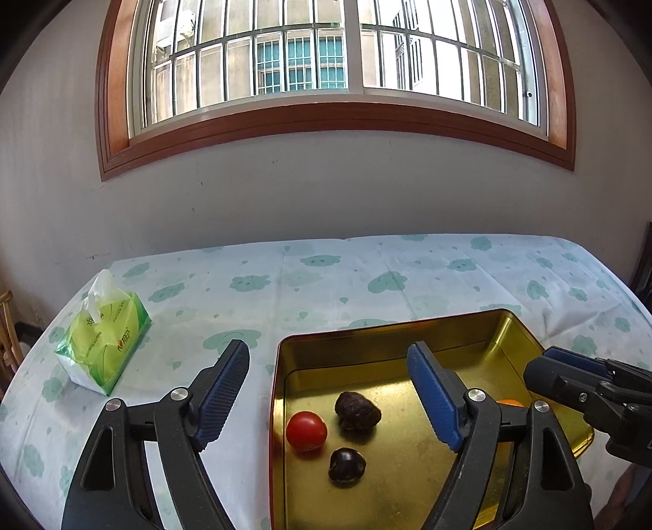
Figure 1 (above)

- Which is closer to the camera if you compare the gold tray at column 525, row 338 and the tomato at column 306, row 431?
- the tomato
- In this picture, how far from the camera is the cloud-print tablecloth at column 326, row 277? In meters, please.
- 0.377 m
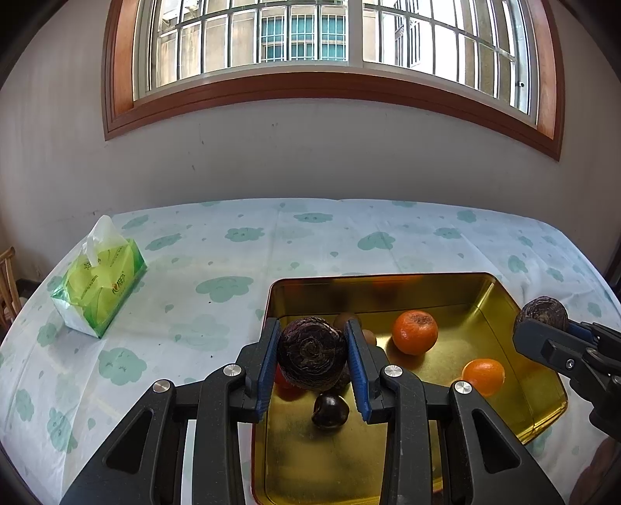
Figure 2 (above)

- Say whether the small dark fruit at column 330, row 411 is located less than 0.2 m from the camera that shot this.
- yes
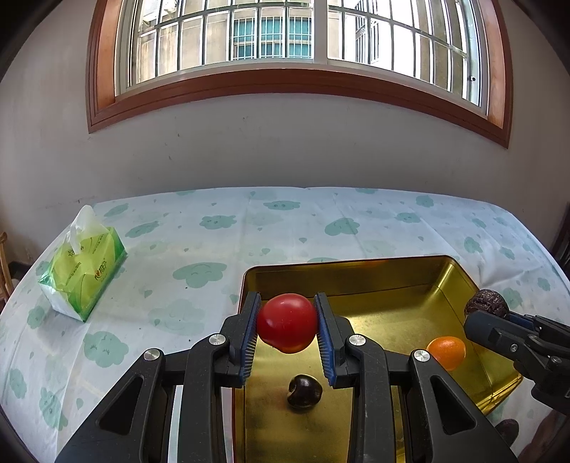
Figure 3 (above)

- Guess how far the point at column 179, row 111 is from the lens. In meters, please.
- 0.468 m
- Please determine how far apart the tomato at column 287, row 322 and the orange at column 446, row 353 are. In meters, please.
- 0.153 m
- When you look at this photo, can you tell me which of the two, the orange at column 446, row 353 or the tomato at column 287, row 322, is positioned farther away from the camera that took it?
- the orange
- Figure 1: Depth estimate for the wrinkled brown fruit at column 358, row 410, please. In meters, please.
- 0.165 m
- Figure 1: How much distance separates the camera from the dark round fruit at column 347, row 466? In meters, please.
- 0.131 m
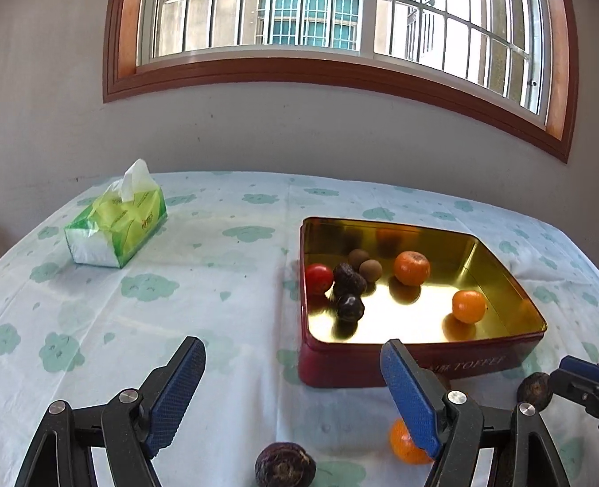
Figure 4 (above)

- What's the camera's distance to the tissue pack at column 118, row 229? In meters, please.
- 0.263 m
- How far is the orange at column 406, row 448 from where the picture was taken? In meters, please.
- 0.116 m
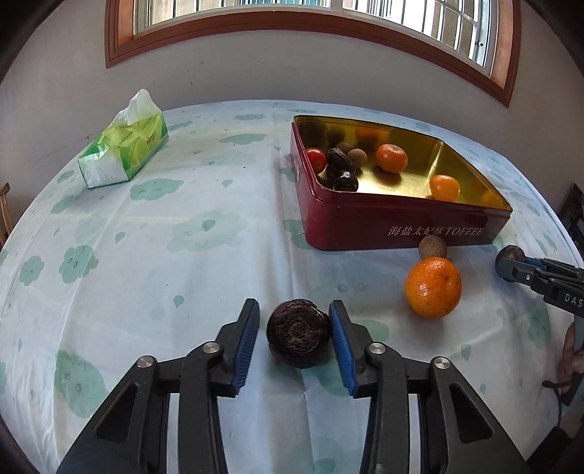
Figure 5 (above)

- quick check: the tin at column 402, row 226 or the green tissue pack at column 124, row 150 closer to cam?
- the tin
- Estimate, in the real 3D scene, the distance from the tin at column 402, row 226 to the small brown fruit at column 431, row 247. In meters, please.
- 0.031 m
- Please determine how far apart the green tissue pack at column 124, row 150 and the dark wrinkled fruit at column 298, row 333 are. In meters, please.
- 0.282 m
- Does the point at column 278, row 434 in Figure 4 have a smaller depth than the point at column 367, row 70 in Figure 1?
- yes
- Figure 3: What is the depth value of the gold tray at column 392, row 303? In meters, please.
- 0.217 m
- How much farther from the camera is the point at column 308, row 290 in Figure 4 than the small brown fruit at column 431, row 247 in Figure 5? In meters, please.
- 0.100 m
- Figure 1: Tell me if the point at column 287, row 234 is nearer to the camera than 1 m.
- yes
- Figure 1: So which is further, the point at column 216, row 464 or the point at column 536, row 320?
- the point at column 536, row 320
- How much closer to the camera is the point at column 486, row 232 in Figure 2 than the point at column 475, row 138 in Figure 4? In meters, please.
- 0.225 m
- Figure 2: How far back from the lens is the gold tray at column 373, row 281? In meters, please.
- 0.209 m
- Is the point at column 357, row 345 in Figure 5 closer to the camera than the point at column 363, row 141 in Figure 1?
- yes
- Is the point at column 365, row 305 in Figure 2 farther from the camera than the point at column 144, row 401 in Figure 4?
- yes
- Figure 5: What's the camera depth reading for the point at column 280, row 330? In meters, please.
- 0.102 m
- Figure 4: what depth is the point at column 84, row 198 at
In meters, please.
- 0.460 m
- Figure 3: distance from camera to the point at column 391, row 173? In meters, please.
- 0.571 m
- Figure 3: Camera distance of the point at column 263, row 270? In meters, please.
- 0.195 m
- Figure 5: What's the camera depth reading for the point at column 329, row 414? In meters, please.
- 0.092 m
